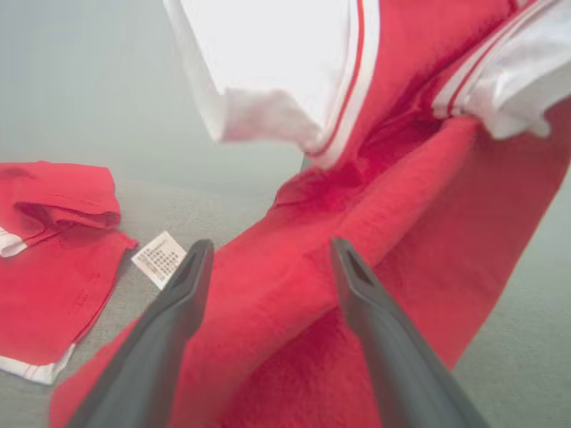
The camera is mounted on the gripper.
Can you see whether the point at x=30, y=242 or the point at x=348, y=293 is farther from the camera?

The point at x=30, y=242, it's more distant.

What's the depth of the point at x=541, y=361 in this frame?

Approximately 0.27 m.

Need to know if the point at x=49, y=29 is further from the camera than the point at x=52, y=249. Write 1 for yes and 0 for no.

1

